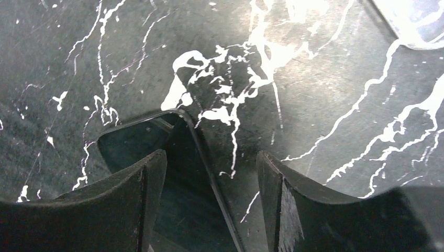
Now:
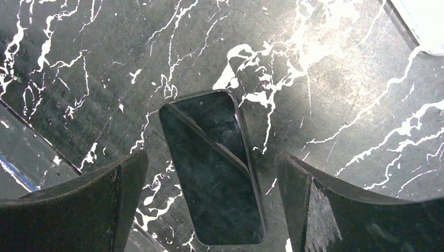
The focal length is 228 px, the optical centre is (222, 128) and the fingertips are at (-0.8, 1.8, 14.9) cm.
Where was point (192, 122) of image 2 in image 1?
[141, 152]
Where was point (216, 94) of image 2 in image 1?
[165, 117]
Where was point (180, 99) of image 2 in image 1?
[123, 126]
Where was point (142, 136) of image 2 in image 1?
[84, 172]
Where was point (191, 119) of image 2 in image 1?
[140, 149]
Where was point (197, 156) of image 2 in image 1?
[153, 189]
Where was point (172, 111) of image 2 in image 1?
[114, 141]
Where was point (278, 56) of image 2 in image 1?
[235, 62]
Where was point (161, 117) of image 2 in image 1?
[101, 150]
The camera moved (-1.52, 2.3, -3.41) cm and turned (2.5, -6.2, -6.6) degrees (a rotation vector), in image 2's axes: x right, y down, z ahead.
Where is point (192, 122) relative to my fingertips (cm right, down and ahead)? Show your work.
Same point in image 1: (141, 152)
Lens distortion: small
Without the rotation = (141, 152) rotated by (-2.5, 6.2, 6.6) degrees = (165, 153)
Disparity in y = 153 − 122 = 31 px
Pixels from centre = 153 − 128 = 25 px
Depth = (focal length × move down − pixels from centre × move ahead) / disparity = (228 × 2.3 − 25 × (-3.41)) / 31 = (524.4 − (-85.25)) / 31 = 609.65 / 31 = 19.7 cm
Right of the camera = (x − centre x) × depth / focal length = (192 − 222) × 19.7 / 228 = -2.6 cm
Down from the camera = (y − centre y) × depth / focal length = (122 − 128) × 19.7 / 228 = -0.5 cm
From the fingertips = (right, down, depth) − fingertips = (-2.6, -0.5, 19.7) − (-0.8, 1.8, 14.9) = (-1.8, -2.3, 4.8) cm
Is that point where the fingertips would close? no
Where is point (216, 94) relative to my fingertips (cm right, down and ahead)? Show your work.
Same point in image 1: (165, 117)
Lens distortion: small
Without the rotation = (165, 117) rotated by (-2.5, 6.2, 6.6) degrees = (192, 122)
Disparity in y = 122 − 94 = 28 px
Pixels from centre = 122 − 128 = -6 px
Depth = (focal length × move down − pixels from centre × move ahead) / disparity = (228 × 2.3 − (-6) × (-3.41)) / 28 = (524.4 − 20.46) / 28 = 503.94 / 28 = 18.0 cm
Right of the camera = (x − centre x) × depth / focal length = (216 − 222) × 18.0 / 228 = -0.5 cm
Down from the camera = (y − centre y) × depth / focal length = (94 − 128) × 18.0 / 228 = -2.7 cm
From the fingertips = (right, down, depth) − fingertips = (-0.5, -2.7, 18.0) − (-0.8, 1.8, 14.9) = (0.3, -4.5, 3.1) cm
Is that point where the fingertips would close? no
